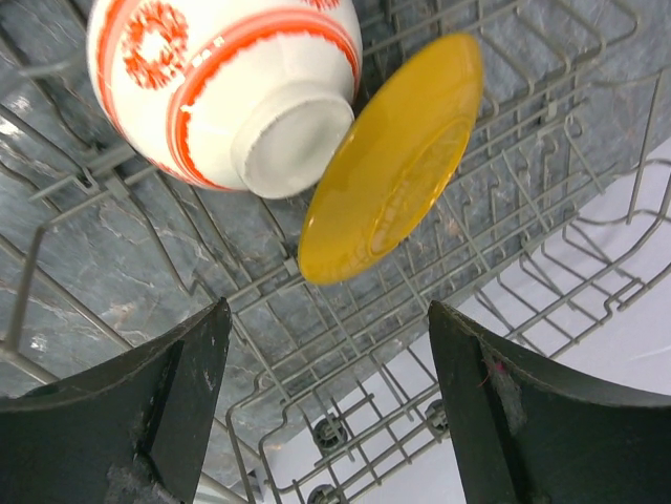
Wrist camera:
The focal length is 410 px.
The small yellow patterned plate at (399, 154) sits 0.08 m from the gripper's fingertips.
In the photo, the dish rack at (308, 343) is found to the left of the gripper.
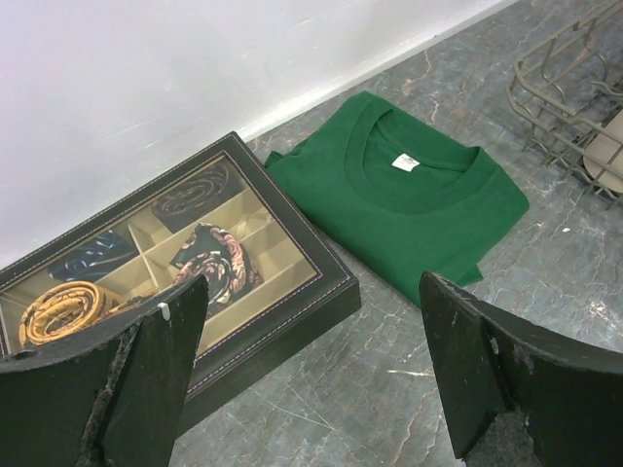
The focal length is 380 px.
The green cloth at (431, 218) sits 0.31 m from the gripper's fingertips.
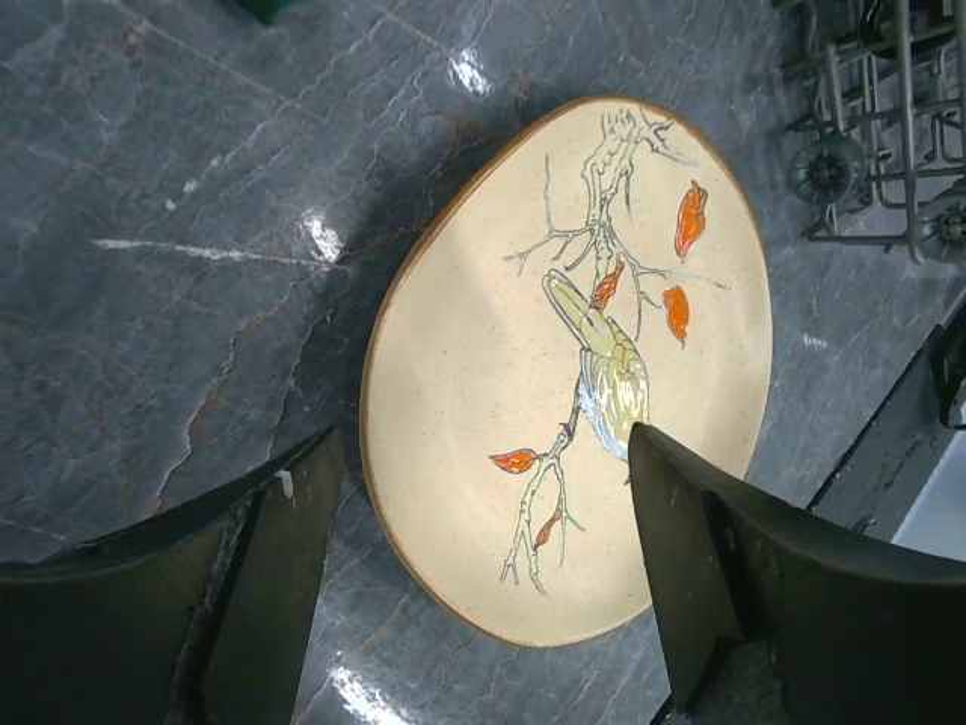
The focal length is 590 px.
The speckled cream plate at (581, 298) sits 0.10 m from the gripper's fingertips.
